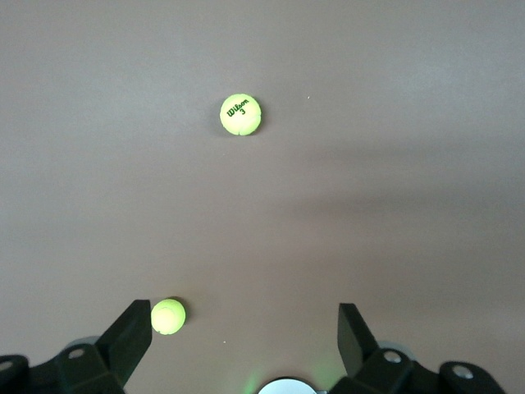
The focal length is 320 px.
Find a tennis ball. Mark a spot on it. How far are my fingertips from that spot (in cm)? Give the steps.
Where the fingertips would meet: at (245, 320), depth ≈ 16.4 cm
Tennis ball: at (239, 110), depth ≈ 51.2 cm
Ahead = object depth - fingertip depth = 51.2 - 16.4 = 34.8 cm
Right of the fingertips ≈ -3.0 cm
Down from the fingertips ≈ -20.7 cm
Distance = √(ahead² + right² + down²) = √(34.8² + (-3.0)² + (-20.7)²) = 40.6 cm
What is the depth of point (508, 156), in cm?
58.8
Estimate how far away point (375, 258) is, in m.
0.64
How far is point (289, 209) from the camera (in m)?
0.61
